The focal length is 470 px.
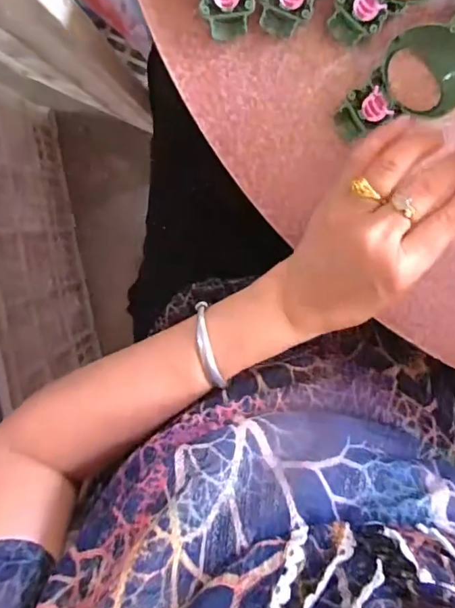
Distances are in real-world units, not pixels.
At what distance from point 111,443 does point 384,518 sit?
165mm

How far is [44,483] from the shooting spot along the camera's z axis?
0.295 metres

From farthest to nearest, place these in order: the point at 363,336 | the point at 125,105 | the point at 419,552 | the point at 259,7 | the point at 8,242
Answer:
the point at 125,105, the point at 8,242, the point at 363,336, the point at 259,7, the point at 419,552

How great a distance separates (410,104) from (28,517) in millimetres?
350

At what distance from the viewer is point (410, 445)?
30.6cm

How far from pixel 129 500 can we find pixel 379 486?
0.132 m

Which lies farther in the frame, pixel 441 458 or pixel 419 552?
pixel 441 458

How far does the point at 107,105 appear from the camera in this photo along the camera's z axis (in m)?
0.844

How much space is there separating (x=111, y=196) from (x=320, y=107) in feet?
3.134

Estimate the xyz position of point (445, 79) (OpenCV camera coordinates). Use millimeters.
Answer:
(149, -154, 293)

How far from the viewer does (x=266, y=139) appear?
0.317 meters

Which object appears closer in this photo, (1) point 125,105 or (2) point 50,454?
(2) point 50,454

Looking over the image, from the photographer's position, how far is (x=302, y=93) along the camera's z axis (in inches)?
12.25

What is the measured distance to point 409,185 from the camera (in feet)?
0.833

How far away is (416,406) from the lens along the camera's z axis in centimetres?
34.3

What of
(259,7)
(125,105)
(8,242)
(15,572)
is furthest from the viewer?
(125,105)

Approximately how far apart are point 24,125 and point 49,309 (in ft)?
1.228

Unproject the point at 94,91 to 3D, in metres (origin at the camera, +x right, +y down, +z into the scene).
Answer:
(-0.240, -0.393, 0.818)

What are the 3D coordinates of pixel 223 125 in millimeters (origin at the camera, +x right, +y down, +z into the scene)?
(-2, -129, 318)

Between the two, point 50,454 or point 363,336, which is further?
point 363,336

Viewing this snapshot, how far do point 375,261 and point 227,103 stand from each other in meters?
0.157

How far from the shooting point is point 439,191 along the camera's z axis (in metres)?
0.252

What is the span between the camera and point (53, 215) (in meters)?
0.994
